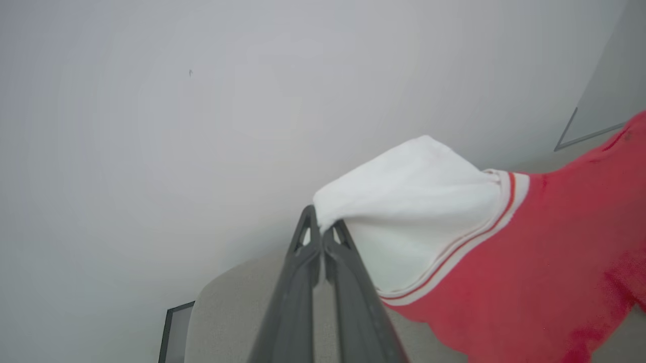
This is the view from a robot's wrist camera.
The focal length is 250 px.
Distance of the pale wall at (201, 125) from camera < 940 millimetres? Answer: Yes.
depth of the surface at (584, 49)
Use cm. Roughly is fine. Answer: 42
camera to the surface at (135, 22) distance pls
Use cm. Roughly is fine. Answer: 31
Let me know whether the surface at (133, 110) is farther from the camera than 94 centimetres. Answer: No.
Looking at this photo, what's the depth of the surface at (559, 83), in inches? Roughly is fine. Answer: 18
